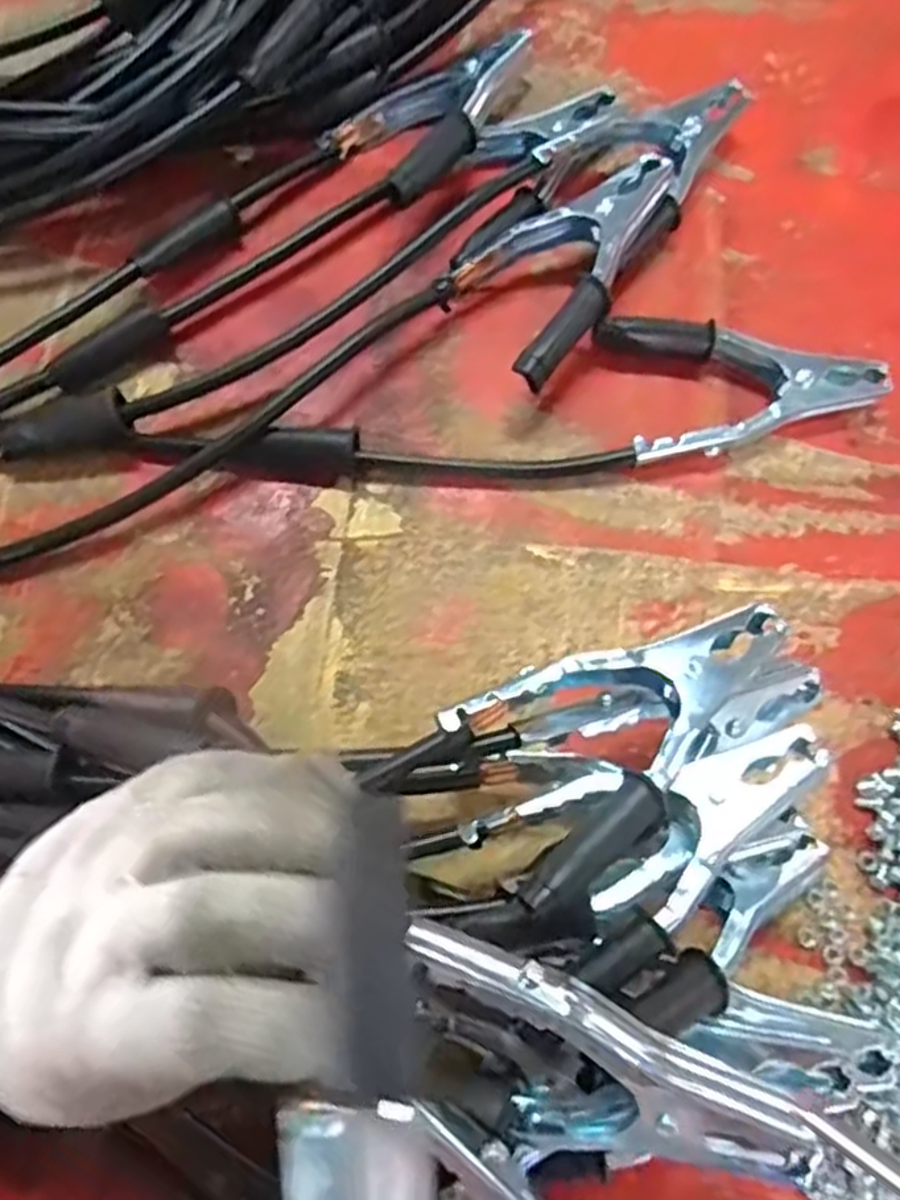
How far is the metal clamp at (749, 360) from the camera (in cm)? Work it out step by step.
Endpoints: (596, 332), (891, 386)
Real size: about 15.2 cm
Size in the image = sqrt((891 - 596)^2 + (386 - 332)^2) = 300 px
Focal length: about 860 px
Distance from the camera = focal length * real size / size in the image = 860 * 15.2 / 300 = 43.6 cm
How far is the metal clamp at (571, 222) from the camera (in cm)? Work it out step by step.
Endpoints: (461, 291), (647, 154)
Real size: about 12.0 cm
Size in the image = sqrt((647 - 461)^2 + (291 - 154)^2) = 231 px
Distance from the camera = focal length * real size / size in the image = 860 * 12.0 / 231 = 44.7 cm
